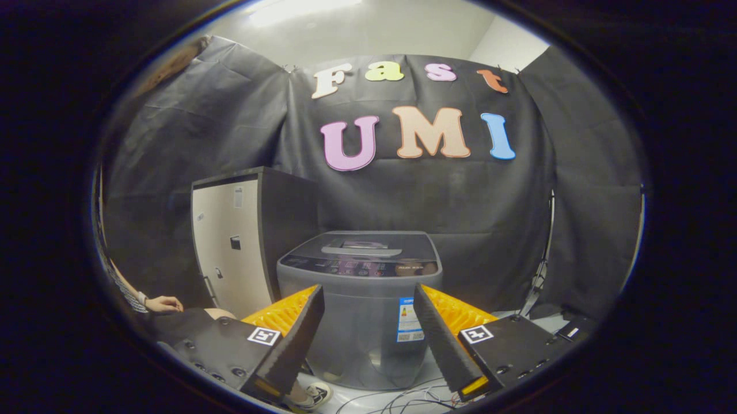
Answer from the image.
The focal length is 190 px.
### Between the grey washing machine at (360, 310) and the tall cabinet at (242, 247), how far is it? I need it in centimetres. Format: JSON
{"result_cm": 26.9}

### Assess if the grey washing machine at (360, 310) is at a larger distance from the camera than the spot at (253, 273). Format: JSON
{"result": false}

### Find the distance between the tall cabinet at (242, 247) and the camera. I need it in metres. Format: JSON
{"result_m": 0.313}

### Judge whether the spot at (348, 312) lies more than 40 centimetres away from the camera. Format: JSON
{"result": false}

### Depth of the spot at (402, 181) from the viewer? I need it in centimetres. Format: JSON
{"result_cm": 70.3}

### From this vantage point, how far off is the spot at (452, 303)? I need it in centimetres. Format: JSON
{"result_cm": 10.8}

